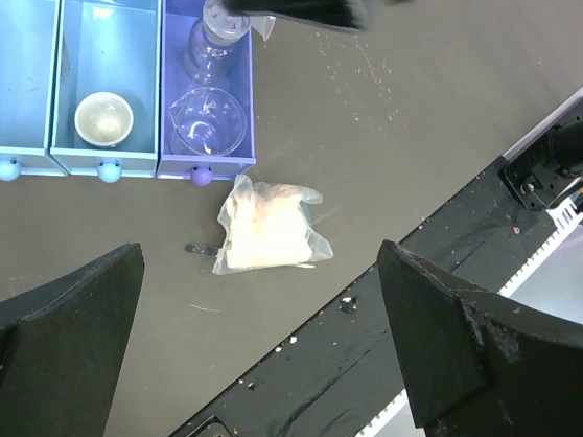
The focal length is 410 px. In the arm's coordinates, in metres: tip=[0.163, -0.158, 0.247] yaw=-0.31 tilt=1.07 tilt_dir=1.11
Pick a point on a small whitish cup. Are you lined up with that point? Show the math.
Small whitish cup: pixel (102, 119)
Going straight down, the gripper lands at: (192, 266)
Error right in the image ~ -0.081 m
Error up in the image ~ 0.119 m
Image right, in the arm's axes = (cos(yaw), sin(yaw)) = (cos(-0.31), sin(-0.31)) = (0.952, -0.305)
Image up, in the arm's axes = (-sin(yaw), cos(yaw)) = (0.305, 0.952)
Move = error right * image right + error up * image up = -0.081 * (0.952, -0.305) + 0.119 * (0.305, 0.952) = (-0.041, 0.138) m
Goal = tip + move = (0.163, -0.158) + (-0.041, 0.138) = (0.122, -0.020) m
Length of the move = sqrt((-0.041)**2 + 0.138**2) = 0.144 m
Lined up (within 0.02 m)? 0.144 >= 0.02, so no
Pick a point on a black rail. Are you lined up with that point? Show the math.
Black rail: pixel (387, 368)
Going straight down, the gripper lands at: (192, 266)
Error right in the image ~ 0.198 m
Error up in the image ~ -0.101 m
Image right, in the arm's axes = (cos(yaw), sin(yaw)) = (cos(-0.31), sin(-0.31)) = (0.952, -0.305)
Image up, in the arm's axes = (-sin(yaw), cos(yaw)) = (0.305, 0.952)
Move = error right * image right + error up * image up = 0.198 * (0.952, -0.305) + (-0.101) * (0.305, 0.952) = (0.158, -0.157) m
Goal = tip + move = (0.163, -0.158) + (0.158, -0.157) = (0.321, -0.315) m
Length of the move = sqrt(0.158**2 + (-0.157)**2) = 0.223 m
Lined up (within 0.02 m)? 0.223 >= 0.02, so no
